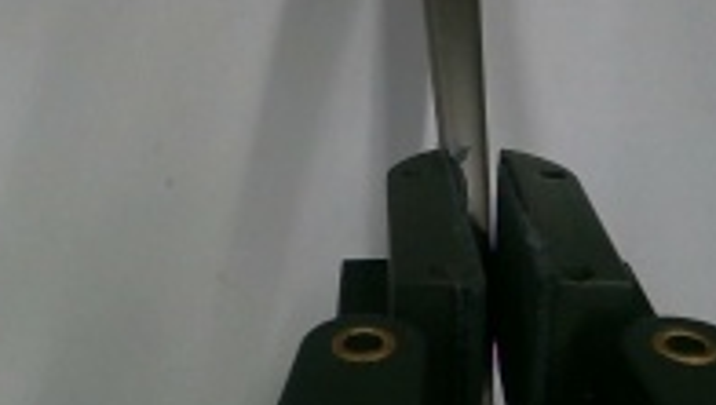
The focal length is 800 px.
Q: How far is the spot at pixel column 283, row 370 from where the picture was taken?
A: 136 millimeters
Q: How far is the bare handle located at column 451, row 5 from where the picture was taken?
A: 141 millimeters
Q: How far is the spot at pixel column 695, row 136 from where the picture was taken?
A: 147 millimeters
Q: How far is the spot at pixel column 213, row 96 from where the picture was taken?
A: 159 millimeters
